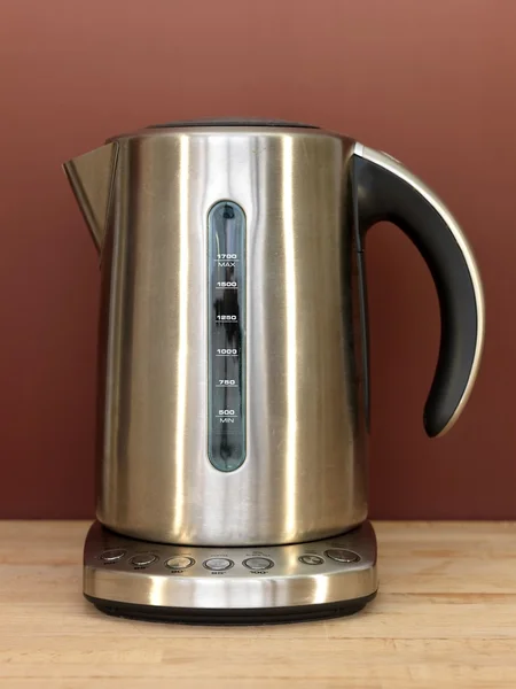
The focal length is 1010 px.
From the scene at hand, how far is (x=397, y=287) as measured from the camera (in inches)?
37.2

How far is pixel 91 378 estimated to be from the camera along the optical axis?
3.12 ft

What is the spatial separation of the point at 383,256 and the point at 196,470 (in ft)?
1.13

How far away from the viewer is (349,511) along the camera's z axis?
72 centimetres

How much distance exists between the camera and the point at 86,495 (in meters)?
0.96

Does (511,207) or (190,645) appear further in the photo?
(511,207)

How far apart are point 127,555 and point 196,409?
109mm

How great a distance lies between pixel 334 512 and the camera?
0.71 metres

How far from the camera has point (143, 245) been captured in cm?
71

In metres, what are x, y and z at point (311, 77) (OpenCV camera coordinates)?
(0.05, -0.25, 0.94)

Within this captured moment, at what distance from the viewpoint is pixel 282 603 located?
0.65 m

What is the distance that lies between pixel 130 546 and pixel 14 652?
0.38ft

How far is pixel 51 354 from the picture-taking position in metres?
0.95

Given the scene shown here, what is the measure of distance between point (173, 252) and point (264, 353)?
0.31 ft

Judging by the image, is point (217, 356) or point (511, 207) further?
point (511, 207)

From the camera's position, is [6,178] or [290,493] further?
[6,178]

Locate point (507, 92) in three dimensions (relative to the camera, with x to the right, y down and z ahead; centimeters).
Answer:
(23, -24, 95)

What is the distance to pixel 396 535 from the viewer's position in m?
0.90

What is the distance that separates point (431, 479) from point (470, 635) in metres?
0.31

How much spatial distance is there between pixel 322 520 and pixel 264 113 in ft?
1.37

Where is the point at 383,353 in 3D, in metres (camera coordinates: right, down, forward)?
(0.12, 0.01, 0.95)
